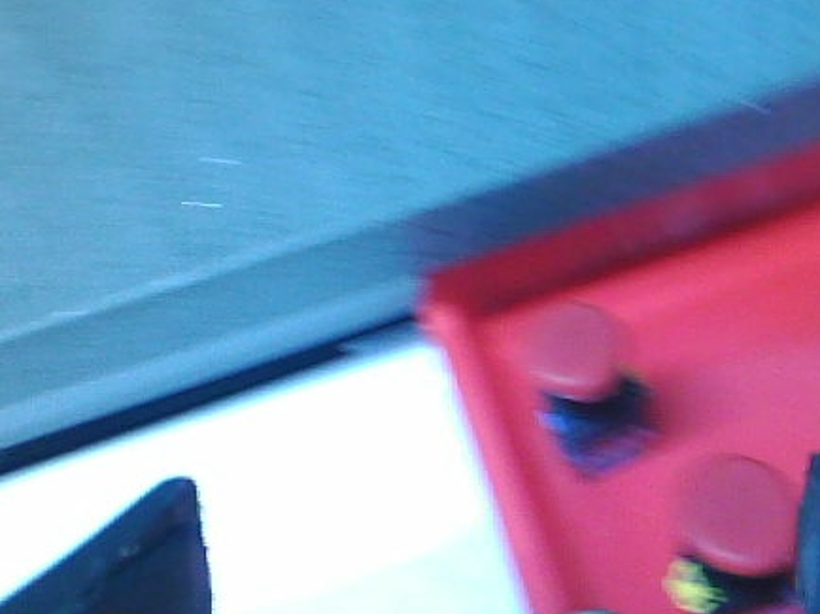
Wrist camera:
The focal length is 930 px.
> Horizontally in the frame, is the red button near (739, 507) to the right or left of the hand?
right
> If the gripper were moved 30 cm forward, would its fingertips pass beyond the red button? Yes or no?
yes
